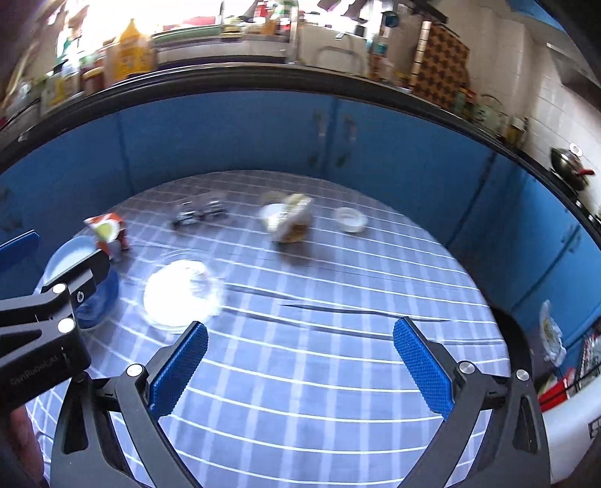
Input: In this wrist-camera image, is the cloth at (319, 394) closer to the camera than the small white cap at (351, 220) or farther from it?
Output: closer
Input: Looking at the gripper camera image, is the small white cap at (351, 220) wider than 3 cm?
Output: Yes.
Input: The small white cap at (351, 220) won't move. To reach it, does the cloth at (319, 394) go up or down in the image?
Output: up
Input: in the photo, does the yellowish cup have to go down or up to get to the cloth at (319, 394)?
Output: down
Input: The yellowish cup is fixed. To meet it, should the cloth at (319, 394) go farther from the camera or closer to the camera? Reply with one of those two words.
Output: farther
